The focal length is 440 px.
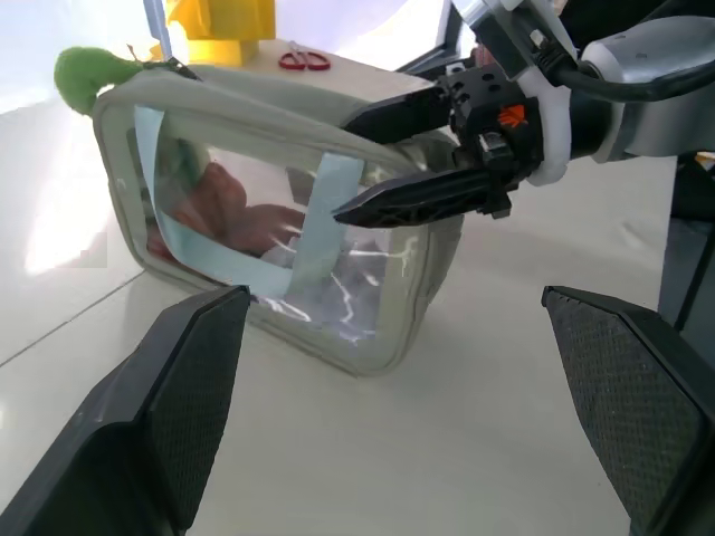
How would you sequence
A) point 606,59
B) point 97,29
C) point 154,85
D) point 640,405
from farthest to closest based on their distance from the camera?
point 97,29 → point 154,85 → point 606,59 → point 640,405

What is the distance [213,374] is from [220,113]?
0.21m

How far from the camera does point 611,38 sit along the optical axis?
209mm

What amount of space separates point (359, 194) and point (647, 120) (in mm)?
142

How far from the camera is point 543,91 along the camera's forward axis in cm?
19.7

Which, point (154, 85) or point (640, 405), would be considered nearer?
point (640, 405)

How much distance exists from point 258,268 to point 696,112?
25.3 cm

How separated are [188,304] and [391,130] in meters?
0.19

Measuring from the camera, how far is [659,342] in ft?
0.22

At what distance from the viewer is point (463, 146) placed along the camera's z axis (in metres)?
0.22

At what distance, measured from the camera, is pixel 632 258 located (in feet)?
1.43

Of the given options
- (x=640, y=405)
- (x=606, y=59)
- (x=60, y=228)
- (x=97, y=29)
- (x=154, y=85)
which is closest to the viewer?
(x=640, y=405)

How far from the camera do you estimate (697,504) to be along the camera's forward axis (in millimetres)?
63

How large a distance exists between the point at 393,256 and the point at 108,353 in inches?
8.83

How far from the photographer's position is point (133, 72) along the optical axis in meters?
0.29

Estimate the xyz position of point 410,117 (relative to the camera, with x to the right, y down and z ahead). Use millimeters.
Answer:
(29, -85, 246)

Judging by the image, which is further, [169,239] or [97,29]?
[97,29]

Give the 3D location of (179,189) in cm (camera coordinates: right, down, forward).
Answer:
(-12.3, -5.5, 30.2)

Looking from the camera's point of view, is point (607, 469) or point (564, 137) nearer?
point (607, 469)

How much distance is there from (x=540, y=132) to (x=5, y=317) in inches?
15.55

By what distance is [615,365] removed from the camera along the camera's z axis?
75 millimetres

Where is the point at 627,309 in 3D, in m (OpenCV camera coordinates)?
(0.047, 0.007, 0.076)

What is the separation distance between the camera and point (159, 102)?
0.26 metres
